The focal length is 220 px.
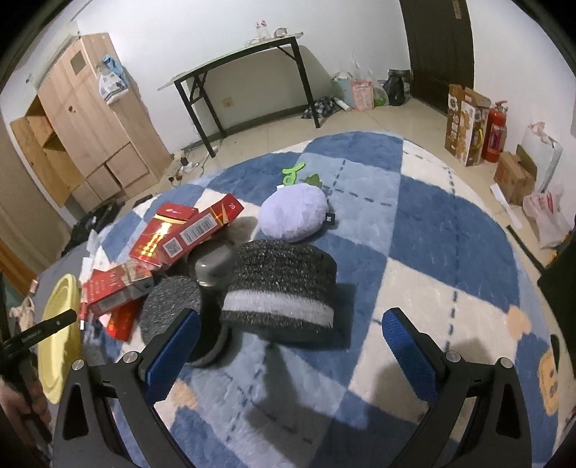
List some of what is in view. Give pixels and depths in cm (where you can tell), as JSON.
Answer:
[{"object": "black table", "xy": [304, 82], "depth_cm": 113.5}, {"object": "pale band", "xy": [280, 305]}, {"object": "lilac plush ball", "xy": [293, 212], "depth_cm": 19.0}, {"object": "blue-and-white checked rug", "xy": [432, 251], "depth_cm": 15.8}, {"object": "wooden cabinet", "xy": [83, 125]}]

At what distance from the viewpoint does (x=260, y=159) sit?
313 millimetres

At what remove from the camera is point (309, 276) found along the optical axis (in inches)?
4.76

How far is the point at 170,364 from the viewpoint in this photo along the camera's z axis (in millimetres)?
70

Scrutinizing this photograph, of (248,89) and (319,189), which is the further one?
(248,89)

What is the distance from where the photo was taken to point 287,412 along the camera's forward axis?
13.0 centimetres

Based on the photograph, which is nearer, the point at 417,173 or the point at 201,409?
the point at 201,409

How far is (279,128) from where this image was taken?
1548 millimetres

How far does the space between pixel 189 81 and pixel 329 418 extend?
204.0 centimetres

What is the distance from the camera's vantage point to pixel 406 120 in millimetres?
1246

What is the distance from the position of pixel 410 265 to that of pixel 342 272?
0.06 metres

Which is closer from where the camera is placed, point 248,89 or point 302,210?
point 302,210

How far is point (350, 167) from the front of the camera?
0.24 meters

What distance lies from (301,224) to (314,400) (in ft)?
0.46

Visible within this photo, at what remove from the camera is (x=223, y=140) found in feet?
5.54

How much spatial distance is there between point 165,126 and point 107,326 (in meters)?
2.04

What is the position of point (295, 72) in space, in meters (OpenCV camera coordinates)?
(0.030, -1.409, 1.400)

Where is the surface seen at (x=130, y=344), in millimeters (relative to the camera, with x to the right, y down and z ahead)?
(-203, 124, 207)
